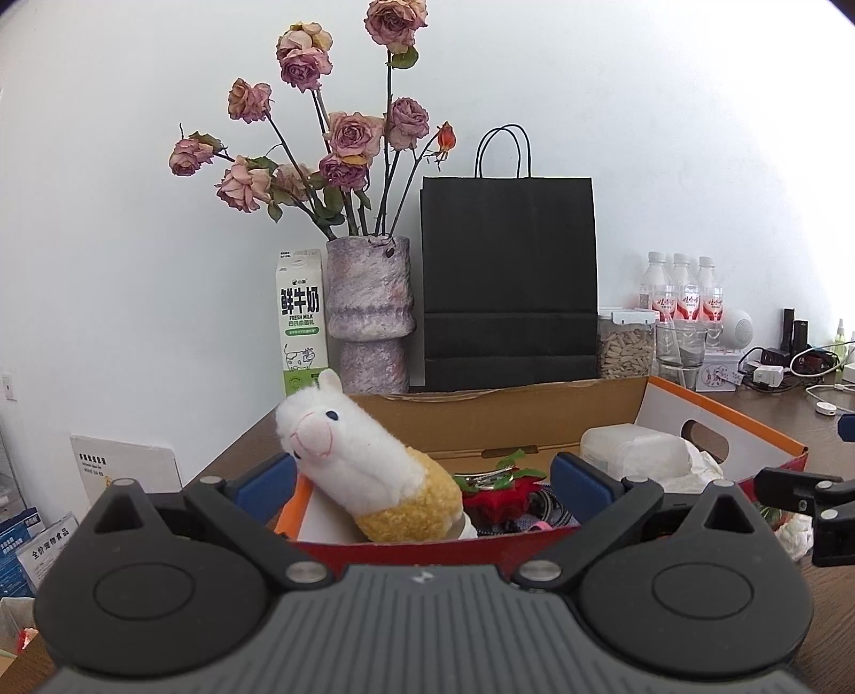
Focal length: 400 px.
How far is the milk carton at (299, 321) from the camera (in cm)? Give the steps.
True size ≈ 7.3 cm
Endpoints: (278, 323), (325, 320)
Apparent size = √((325 − 278)² + (323 − 320)²) = 47 px
Distance = focal length × true size / apparent size = 400 × 7.3 / 47 = 62.1 cm
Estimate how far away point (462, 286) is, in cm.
55.5
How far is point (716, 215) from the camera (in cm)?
60.7
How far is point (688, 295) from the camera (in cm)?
59.9
